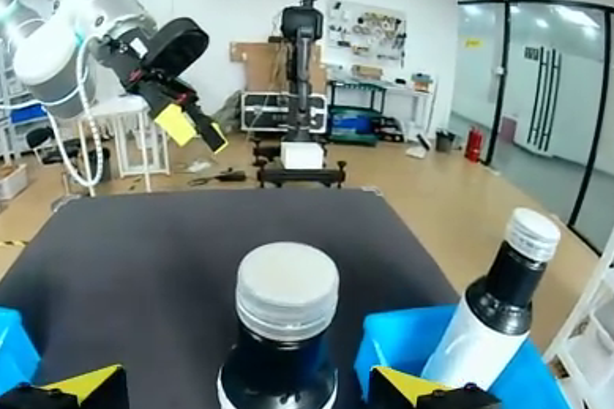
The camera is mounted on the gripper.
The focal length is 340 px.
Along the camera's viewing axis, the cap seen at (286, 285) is 121 mm out.
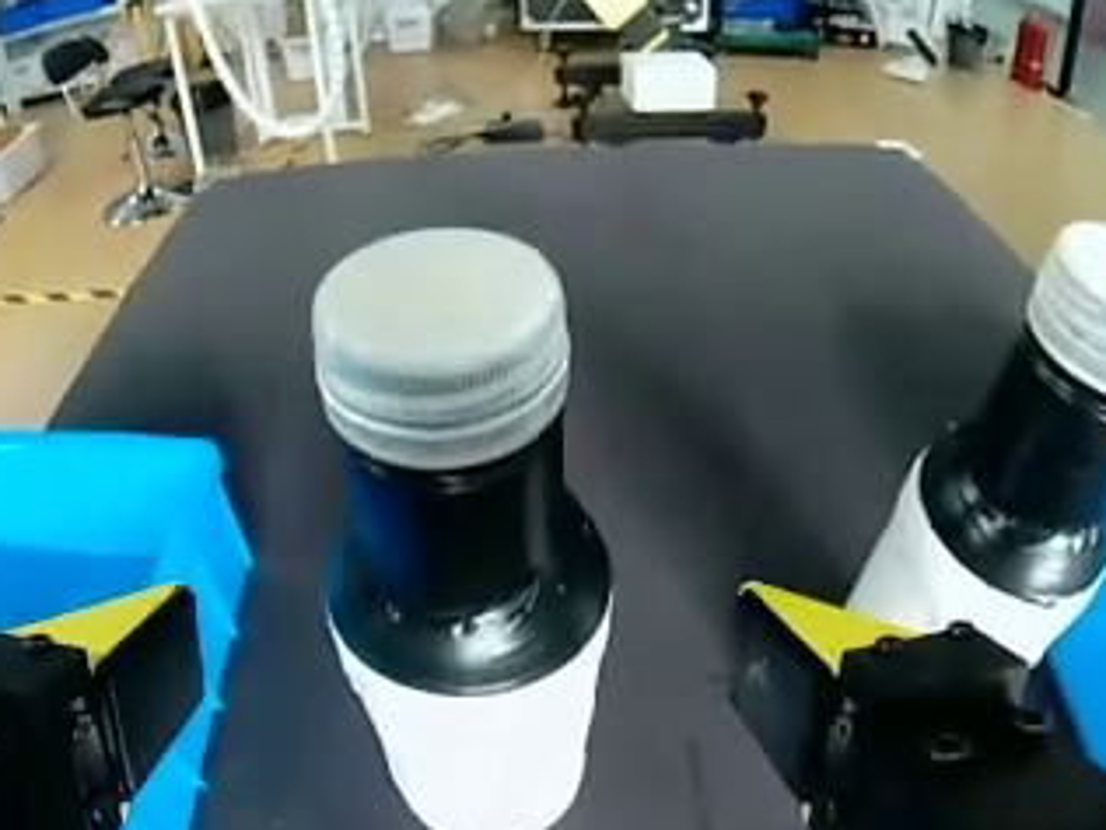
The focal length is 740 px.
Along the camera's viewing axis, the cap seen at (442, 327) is 105 mm out.
